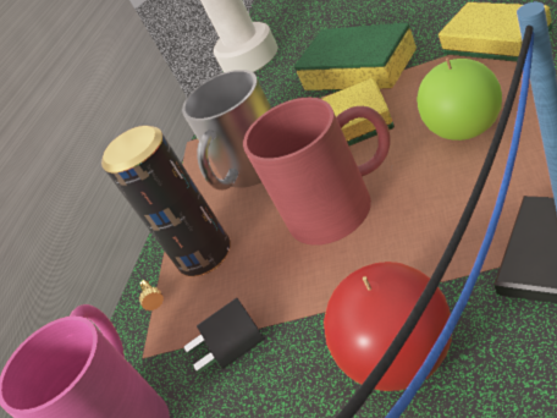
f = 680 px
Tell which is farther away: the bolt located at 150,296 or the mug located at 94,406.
the bolt

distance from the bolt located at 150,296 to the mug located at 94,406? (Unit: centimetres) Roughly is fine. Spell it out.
fifteen centimetres

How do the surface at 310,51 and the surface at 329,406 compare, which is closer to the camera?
the surface at 329,406

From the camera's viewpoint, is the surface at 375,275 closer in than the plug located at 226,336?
yep

